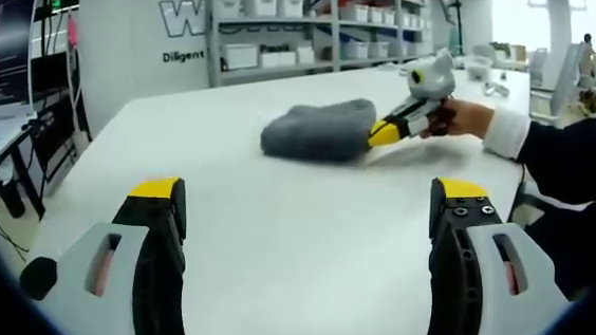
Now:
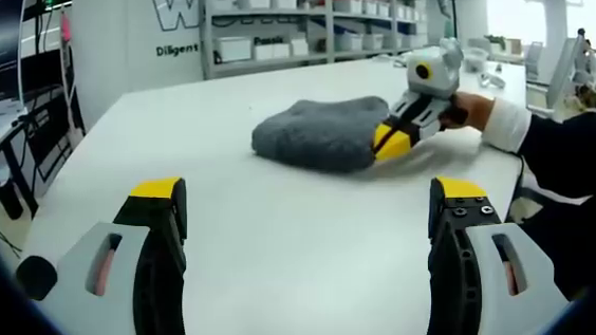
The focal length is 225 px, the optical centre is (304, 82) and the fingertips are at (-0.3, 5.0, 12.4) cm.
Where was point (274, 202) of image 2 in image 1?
[280, 204]
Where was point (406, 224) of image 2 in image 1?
[406, 224]
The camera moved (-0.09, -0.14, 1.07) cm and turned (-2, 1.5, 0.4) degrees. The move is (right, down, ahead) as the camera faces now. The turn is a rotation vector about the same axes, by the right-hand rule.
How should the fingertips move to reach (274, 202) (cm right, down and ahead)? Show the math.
Match in image 1: (280, 204)
Lens distortion: too large to triangulate
Estimated depth ≈ 23.4 cm
Right of the camera ≈ -3.5 cm
Down from the camera ≈ 14.0 cm
From the fingertips = (right, down, depth) - fingertips = (-3.5, 14.0, 23.4) - (-0.3, 5.0, 12.4) = (-3.2, 9.0, 11.0) cm
If I closed now, would that point be between the fingertips? no
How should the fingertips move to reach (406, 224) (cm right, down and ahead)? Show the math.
Match in image 1: (406, 224)
Lens distortion: too large to triangulate
Estimated depth ≈ 17.7 cm
Right of the camera ≈ 10.4 cm
Down from the camera ≈ 14.5 cm
From the fingertips = (right, down, depth) - fingertips = (10.4, 14.5, 17.7) - (-0.3, 5.0, 12.4) = (10.7, 9.5, 5.3) cm
If I closed now, would that point be between the fingertips? no
